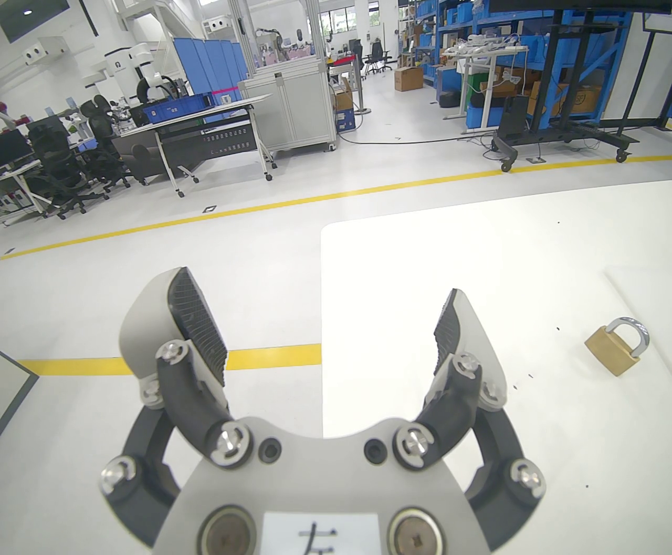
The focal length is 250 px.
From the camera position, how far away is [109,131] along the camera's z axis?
10.083ft

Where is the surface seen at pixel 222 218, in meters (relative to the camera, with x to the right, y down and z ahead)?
(-0.939, -0.535, 2.251)

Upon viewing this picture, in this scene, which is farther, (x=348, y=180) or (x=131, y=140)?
(x=131, y=140)

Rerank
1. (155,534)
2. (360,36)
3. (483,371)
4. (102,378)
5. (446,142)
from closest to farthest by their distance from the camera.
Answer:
(155,534) < (483,371) < (102,378) < (446,142) < (360,36)

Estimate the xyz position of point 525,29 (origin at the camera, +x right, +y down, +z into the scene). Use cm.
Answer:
(200.2, -249.5, 221.0)

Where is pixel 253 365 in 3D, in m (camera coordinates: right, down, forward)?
(-0.335, 0.402, 1.146)

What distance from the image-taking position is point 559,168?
6.195 ft

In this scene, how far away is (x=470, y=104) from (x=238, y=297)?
3.295 meters

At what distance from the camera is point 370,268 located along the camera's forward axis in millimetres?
409

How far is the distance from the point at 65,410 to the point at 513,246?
1.917 m

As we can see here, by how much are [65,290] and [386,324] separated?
2691 mm

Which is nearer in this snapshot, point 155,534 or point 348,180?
point 155,534

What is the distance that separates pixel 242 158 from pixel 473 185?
9.728 ft

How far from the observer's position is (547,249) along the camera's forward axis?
0.371m

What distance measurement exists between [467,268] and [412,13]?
7942 mm

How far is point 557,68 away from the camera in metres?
1.974

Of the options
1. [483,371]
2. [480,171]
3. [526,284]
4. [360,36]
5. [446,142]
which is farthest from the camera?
[360,36]

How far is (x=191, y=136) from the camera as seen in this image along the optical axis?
2.702 meters

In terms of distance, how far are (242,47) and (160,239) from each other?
2243mm

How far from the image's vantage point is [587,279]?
32.2 centimetres

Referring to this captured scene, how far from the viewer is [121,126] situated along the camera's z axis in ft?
10.060

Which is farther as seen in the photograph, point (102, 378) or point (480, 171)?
point (480, 171)

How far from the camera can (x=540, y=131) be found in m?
2.060
